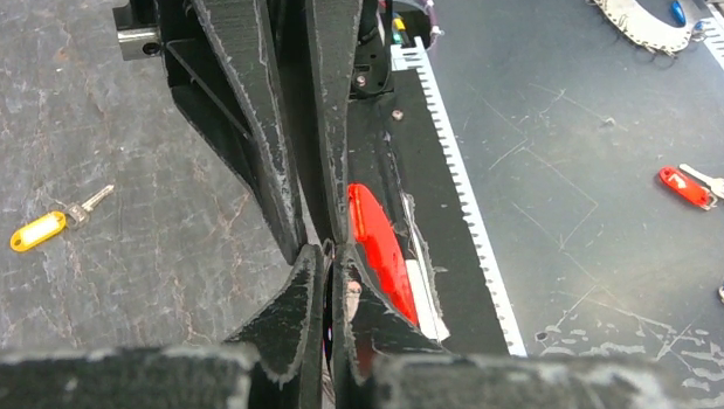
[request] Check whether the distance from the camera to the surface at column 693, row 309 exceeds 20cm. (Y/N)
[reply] Y
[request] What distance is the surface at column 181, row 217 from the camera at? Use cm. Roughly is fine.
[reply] 44cm
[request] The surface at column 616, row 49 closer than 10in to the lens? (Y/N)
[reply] N
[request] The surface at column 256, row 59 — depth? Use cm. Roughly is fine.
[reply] 13cm
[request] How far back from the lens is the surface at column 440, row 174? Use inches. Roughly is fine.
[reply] 19in
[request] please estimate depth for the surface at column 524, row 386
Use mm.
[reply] 33mm
